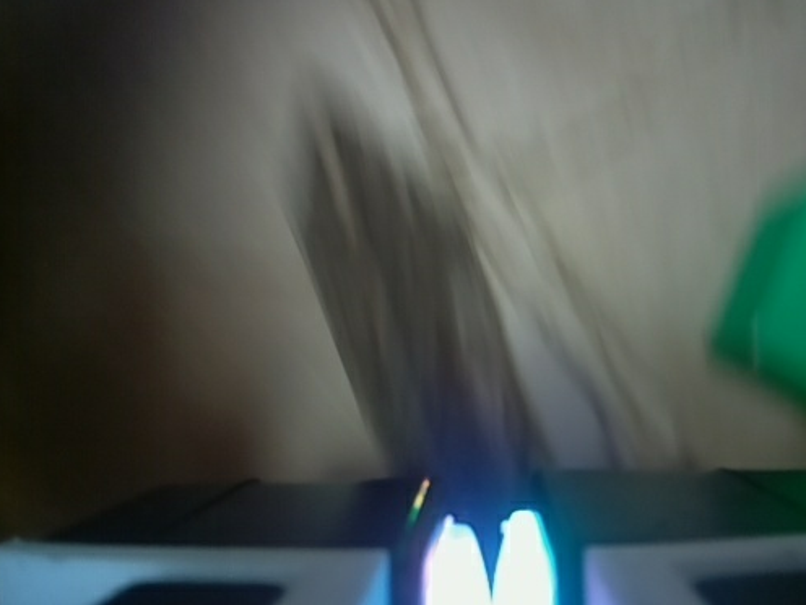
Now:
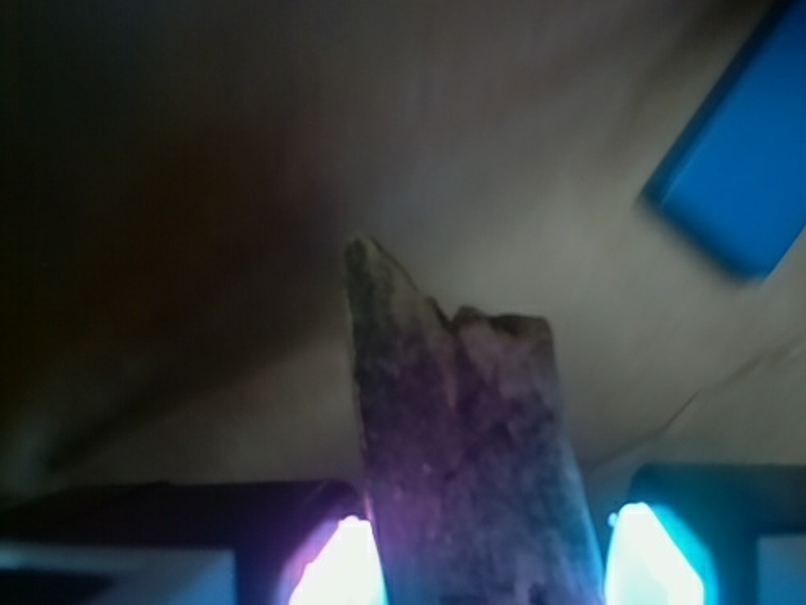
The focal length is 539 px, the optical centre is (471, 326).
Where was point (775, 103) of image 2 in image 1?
out of view
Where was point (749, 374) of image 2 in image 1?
[722, 70]
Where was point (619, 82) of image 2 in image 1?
out of view
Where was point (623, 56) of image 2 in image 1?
out of view
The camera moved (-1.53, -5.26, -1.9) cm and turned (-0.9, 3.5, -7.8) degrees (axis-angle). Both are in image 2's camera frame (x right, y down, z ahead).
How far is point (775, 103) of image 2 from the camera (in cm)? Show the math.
Same point in image 1: out of view, so can't triangulate
Depth by eye ≈ 9.8 cm
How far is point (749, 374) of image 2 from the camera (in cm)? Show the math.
Same point in image 1: (722, 70)
Lens distortion: too large to triangulate
Depth by eye ≈ 11.6 cm
